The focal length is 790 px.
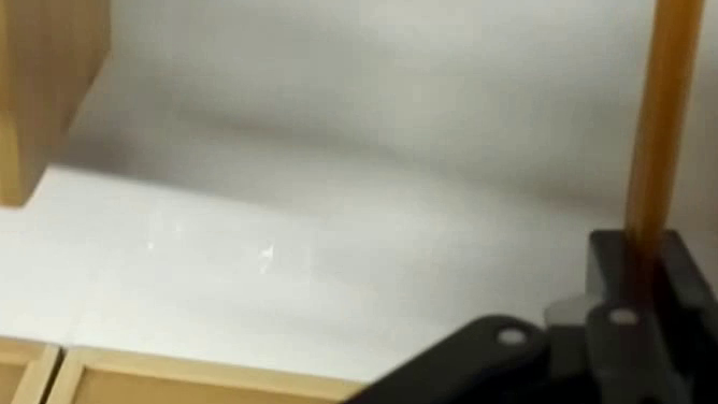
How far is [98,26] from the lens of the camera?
0.654 ft

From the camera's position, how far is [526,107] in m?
0.22

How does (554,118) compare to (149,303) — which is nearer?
(554,118)

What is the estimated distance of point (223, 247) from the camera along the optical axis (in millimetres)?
261

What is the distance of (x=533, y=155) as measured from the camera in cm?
22.8

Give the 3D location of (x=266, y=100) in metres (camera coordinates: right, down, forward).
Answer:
(-0.025, -0.028, 0.222)

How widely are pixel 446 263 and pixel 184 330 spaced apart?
0.319 ft

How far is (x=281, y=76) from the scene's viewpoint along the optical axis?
8.52 inches

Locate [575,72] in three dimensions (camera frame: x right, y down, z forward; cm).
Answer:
(5.8, -3.5, 20.8)

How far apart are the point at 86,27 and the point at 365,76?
6.7 centimetres

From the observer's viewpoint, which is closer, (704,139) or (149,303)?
(704,139)

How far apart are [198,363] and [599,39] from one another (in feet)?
0.61

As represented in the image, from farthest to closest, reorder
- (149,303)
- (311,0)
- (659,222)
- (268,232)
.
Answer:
(149,303) → (268,232) → (311,0) → (659,222)

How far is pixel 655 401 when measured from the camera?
9.3 cm

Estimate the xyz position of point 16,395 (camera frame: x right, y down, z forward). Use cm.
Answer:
(-11.2, 6.5, 28.5)

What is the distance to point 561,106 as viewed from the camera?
0.22 m

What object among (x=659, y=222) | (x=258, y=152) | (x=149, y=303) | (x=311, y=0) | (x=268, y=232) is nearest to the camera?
(x=659, y=222)

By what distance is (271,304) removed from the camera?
0.28 m

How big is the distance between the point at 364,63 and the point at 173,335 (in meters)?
0.13

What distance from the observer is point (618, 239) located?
156 millimetres

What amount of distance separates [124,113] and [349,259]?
81mm

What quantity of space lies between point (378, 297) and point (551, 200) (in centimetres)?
7.1
